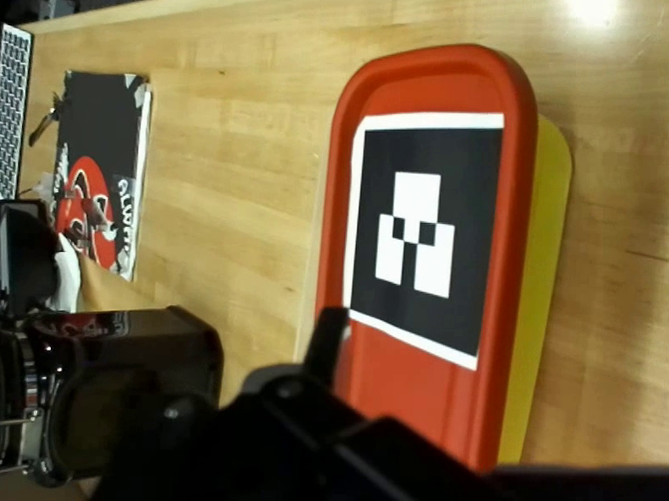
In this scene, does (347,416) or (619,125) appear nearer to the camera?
(347,416)

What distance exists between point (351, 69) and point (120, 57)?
427 millimetres

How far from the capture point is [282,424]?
0.106 m

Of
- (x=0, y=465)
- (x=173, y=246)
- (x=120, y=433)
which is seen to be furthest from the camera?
(x=173, y=246)

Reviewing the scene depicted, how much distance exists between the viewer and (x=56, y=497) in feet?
2.606

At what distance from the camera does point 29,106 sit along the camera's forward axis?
1.054m

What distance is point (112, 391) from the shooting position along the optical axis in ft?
1.598

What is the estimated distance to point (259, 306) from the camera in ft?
1.618

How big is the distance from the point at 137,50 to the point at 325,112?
1.175 feet

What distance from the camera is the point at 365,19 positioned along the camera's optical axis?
40.2cm

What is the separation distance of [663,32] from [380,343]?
181 mm

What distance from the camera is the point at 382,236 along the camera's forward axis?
0.904ft

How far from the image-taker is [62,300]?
0.858 metres

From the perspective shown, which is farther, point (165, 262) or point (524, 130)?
point (165, 262)

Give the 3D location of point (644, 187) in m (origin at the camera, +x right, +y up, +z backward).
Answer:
(0.132, 0.027, -0.254)

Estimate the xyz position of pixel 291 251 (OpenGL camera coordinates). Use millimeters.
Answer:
(-31, -1, -460)

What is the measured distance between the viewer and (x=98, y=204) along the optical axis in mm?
757

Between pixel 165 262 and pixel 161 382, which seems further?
pixel 165 262

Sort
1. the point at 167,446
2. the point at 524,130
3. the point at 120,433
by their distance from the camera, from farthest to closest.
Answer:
the point at 120,433 > the point at 524,130 > the point at 167,446

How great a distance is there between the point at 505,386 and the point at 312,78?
0.974ft

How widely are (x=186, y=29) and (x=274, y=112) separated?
0.187 metres

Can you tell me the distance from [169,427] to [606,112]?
24.1 centimetres

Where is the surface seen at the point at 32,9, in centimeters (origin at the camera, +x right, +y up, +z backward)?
(-199.5, 160.6, -443.8)
